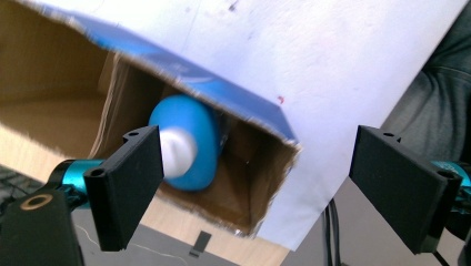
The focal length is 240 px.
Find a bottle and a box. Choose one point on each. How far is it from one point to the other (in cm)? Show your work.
Bottle: pixel (186, 119), depth ~ 18.1 cm
Box: pixel (89, 77), depth ~ 32.2 cm
Offset in the image plane ~ 17.2 cm
Depth offset = 32.2 - 18.1 = 14.1 cm
Straight-line distance = sqrt(offset in the image plane**2 + depth offset**2) = sqrt(17.2**2 + 14.1**2) = 22.2 cm
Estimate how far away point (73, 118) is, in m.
0.256
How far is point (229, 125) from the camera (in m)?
0.347
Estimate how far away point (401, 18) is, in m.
0.300
